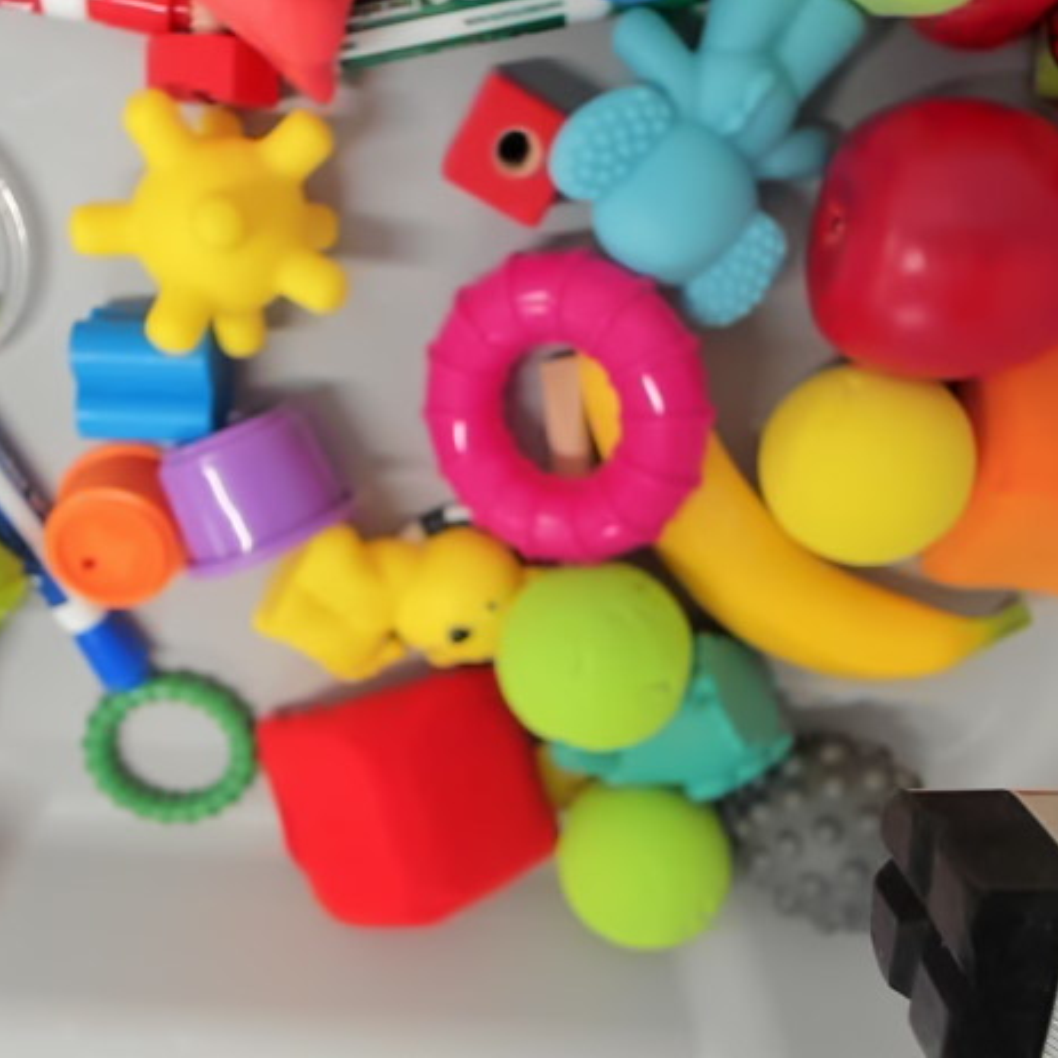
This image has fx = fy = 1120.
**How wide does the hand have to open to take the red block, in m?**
approximately 0.097 m

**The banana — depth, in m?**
approximately 0.363 m

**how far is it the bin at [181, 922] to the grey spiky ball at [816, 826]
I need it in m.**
approximately 0.230 m

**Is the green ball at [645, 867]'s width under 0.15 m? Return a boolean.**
true

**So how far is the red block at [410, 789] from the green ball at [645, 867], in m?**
approximately 0.085 m

